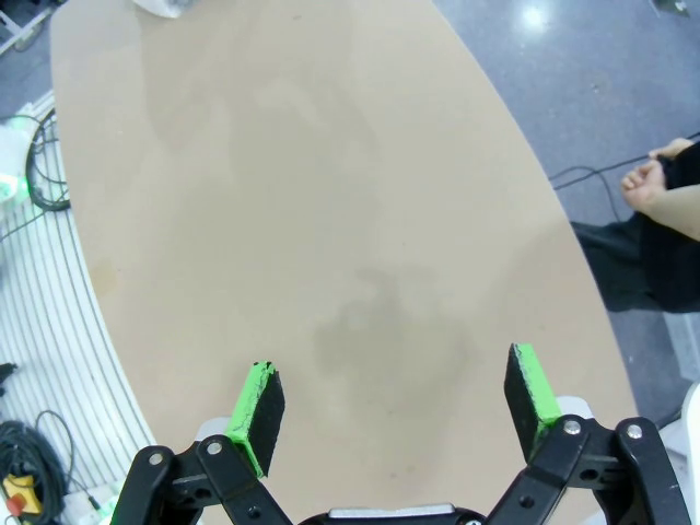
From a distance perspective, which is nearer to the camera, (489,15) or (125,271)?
(125,271)

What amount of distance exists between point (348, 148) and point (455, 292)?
21.7 cm

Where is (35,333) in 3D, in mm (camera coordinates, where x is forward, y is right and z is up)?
(560, -583, -116)

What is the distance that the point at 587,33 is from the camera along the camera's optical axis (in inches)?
52.56

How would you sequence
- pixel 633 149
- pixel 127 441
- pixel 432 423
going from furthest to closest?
pixel 633 149 → pixel 127 441 → pixel 432 423

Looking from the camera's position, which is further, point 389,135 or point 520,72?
point 520,72

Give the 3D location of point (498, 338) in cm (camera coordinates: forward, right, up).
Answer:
(45.2, 17.8, -8.2)

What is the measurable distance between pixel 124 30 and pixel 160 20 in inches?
2.65

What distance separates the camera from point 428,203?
0.47m

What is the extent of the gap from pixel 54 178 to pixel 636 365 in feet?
5.98

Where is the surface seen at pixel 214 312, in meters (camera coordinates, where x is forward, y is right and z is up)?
(0.446, -0.160, -0.049)

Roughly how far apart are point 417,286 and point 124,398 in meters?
0.50

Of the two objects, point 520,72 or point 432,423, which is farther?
point 520,72

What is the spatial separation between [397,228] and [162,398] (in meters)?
0.36

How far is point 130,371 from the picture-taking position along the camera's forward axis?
17.23 inches

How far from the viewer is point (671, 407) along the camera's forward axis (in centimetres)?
116.1

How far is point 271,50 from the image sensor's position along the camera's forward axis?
0.48m

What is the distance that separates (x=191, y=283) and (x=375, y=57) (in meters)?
0.38

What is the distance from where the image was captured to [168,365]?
43.9 centimetres

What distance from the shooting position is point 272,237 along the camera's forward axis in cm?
45.6

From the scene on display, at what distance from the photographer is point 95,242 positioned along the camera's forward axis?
1.477ft

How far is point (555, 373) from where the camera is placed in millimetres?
448

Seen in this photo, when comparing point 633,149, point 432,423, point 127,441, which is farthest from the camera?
point 633,149
